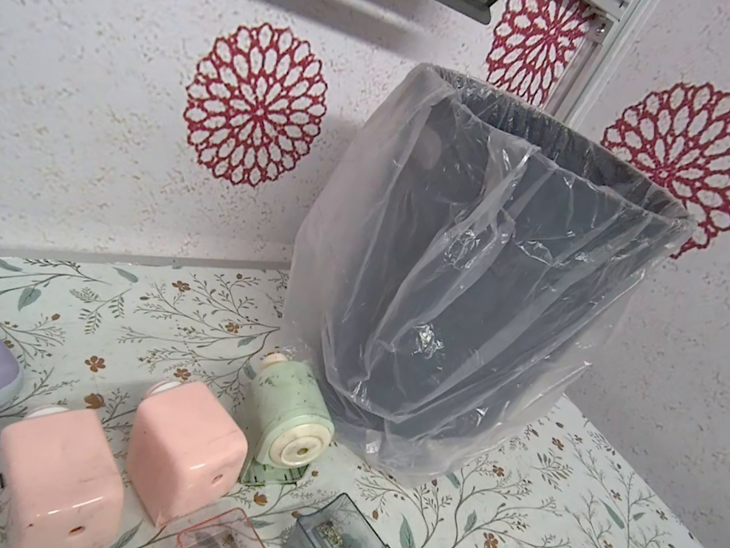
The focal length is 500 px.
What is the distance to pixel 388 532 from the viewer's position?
0.39 metres

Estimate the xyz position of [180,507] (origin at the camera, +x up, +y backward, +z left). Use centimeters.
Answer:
(-14.2, -30.0, 12.1)

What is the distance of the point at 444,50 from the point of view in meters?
0.63

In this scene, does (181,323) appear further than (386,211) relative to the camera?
Yes

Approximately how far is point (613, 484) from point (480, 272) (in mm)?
389

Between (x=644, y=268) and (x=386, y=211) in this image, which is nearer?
(x=644, y=268)

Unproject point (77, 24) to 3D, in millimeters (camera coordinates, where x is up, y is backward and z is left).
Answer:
(198, -431, 247)

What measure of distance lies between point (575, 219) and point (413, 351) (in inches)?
5.33

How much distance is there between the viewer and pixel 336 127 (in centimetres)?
61.6

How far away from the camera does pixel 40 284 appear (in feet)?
1.45

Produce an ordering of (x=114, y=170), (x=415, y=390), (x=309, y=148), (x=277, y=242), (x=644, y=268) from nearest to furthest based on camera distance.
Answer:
(x=644, y=268)
(x=415, y=390)
(x=114, y=170)
(x=309, y=148)
(x=277, y=242)

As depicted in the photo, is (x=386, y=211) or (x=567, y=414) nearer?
(x=386, y=211)

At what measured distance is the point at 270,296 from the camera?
0.58 metres

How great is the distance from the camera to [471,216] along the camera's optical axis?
33.2 cm

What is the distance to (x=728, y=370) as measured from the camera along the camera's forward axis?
617 millimetres

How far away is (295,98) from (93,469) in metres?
0.43

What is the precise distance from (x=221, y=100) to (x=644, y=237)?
41.2 centimetres

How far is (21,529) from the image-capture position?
22.3cm

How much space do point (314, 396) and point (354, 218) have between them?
0.14 meters

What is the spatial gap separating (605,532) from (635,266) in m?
0.32

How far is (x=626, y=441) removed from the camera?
698 mm

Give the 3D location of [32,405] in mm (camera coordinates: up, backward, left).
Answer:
(-92, -347, 250)

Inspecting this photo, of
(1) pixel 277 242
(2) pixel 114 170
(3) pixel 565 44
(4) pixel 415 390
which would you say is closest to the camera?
(4) pixel 415 390
